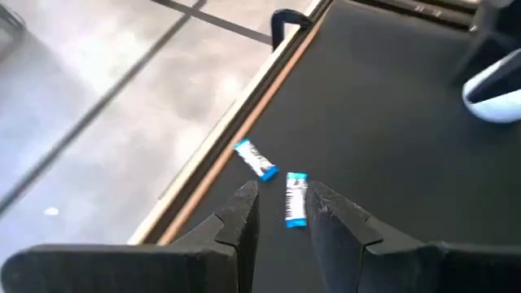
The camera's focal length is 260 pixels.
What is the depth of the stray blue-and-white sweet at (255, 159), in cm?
49.8
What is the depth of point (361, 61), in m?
0.561
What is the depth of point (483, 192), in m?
0.419
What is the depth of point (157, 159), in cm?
151.5
